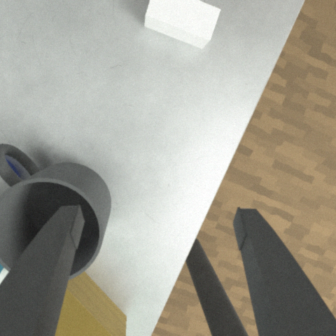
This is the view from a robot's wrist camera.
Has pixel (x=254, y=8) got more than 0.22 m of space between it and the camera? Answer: Yes.
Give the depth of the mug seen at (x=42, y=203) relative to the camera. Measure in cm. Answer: 28.1 cm.
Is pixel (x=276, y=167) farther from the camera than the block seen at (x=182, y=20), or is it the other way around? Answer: Pixel (x=276, y=167).
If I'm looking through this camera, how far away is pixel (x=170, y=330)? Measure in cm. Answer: 129.6 cm.
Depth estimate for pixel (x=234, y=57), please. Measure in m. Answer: 0.282 m.
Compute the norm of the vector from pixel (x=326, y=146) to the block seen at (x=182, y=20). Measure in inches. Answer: 47.2 in.
